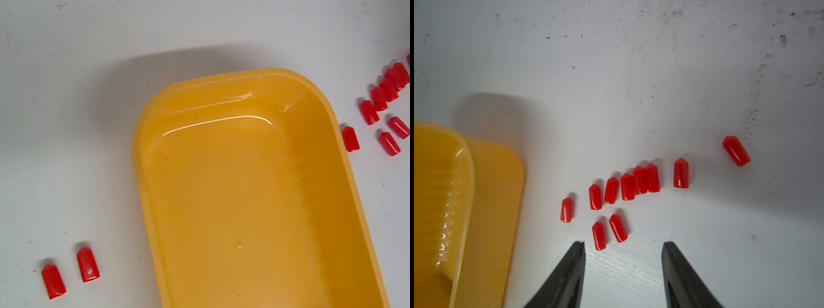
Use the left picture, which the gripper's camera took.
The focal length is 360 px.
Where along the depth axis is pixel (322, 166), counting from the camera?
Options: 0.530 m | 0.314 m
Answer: 0.314 m
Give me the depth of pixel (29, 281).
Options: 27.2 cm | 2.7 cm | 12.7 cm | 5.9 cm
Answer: 27.2 cm
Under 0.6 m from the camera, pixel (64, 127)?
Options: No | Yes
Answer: Yes
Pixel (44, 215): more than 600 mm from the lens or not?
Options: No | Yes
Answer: No
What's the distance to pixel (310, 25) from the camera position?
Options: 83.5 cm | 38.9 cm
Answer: 38.9 cm
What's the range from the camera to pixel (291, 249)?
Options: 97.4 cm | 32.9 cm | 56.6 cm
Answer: 32.9 cm
